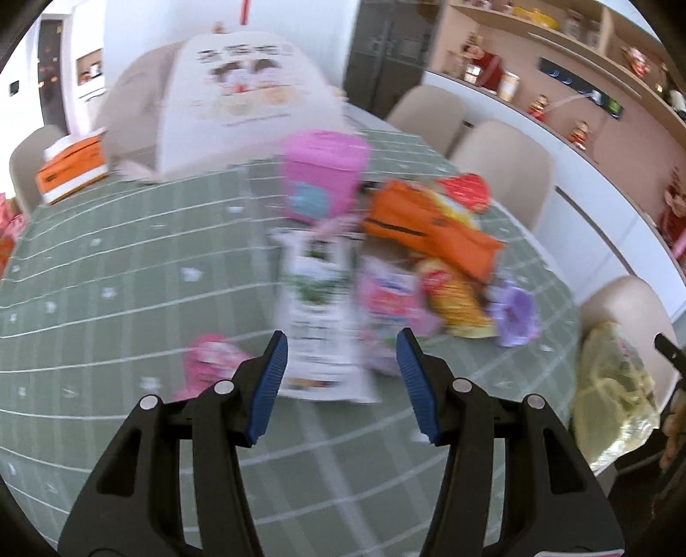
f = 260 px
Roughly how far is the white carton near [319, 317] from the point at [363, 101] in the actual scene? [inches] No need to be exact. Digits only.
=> 75
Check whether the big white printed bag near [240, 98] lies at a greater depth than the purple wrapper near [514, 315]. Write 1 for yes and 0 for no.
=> 1
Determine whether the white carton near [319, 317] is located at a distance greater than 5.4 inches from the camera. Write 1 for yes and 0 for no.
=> 1
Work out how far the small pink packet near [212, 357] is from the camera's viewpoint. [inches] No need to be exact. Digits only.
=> 7
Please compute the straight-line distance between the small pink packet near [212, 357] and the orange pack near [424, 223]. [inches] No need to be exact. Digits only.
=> 8
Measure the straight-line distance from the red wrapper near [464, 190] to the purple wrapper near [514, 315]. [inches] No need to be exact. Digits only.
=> 8
